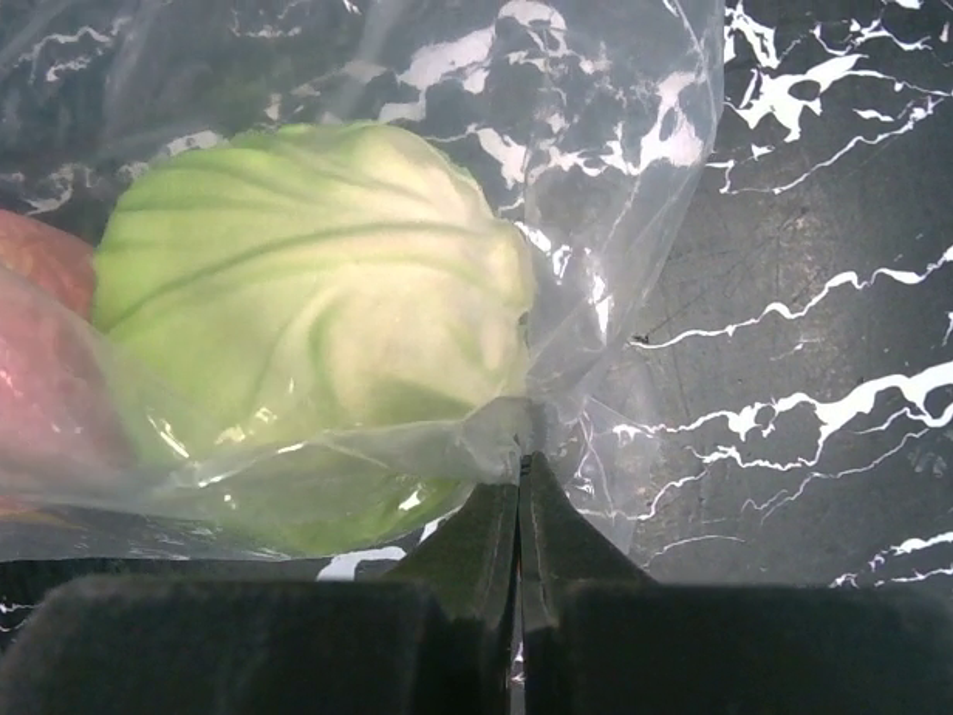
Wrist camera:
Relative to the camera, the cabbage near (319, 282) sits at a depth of 12.5 cm.
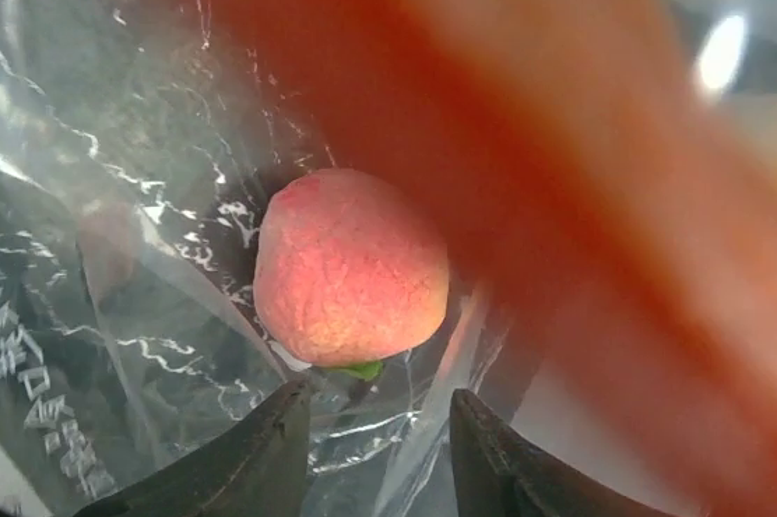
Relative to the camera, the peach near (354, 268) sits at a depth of 20.2 cm.
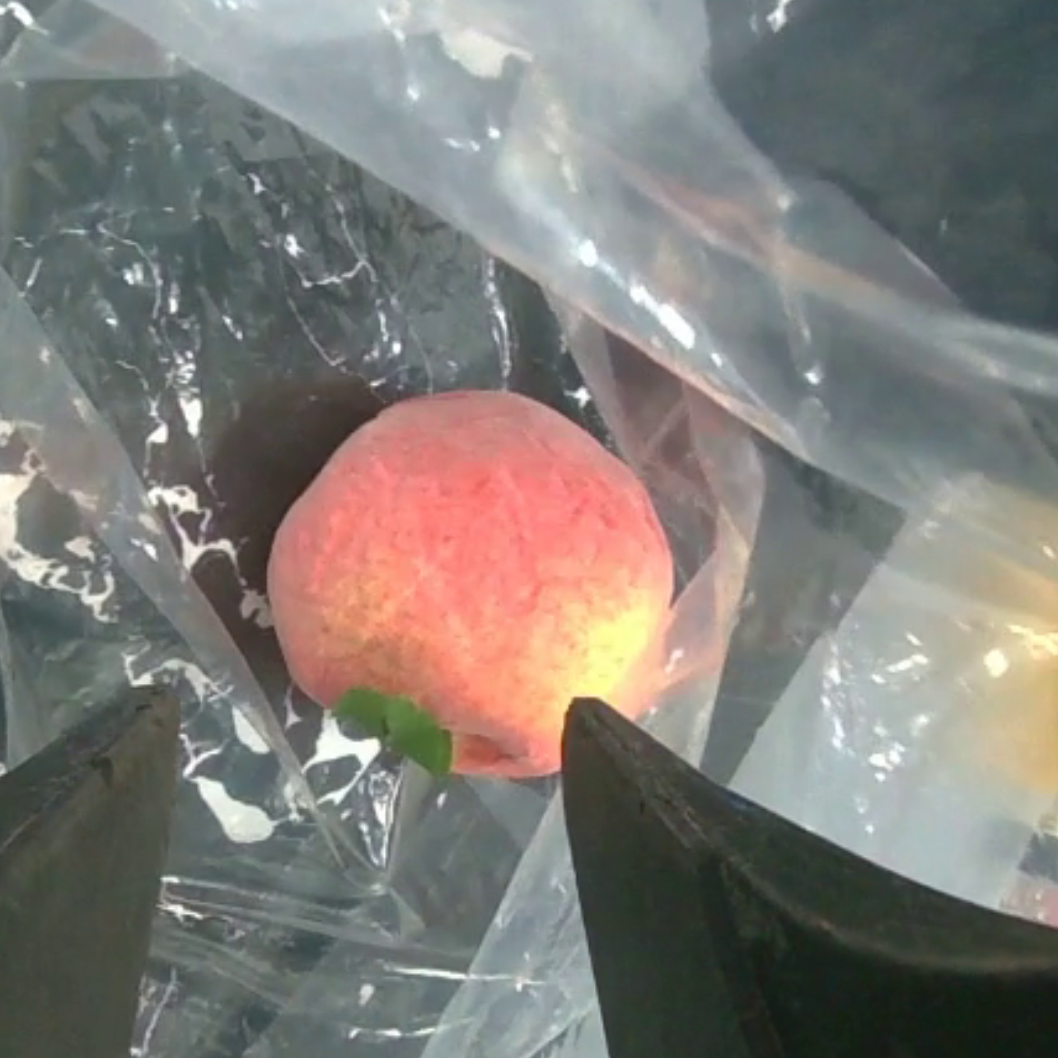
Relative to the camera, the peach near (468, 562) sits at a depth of 18.1 cm.
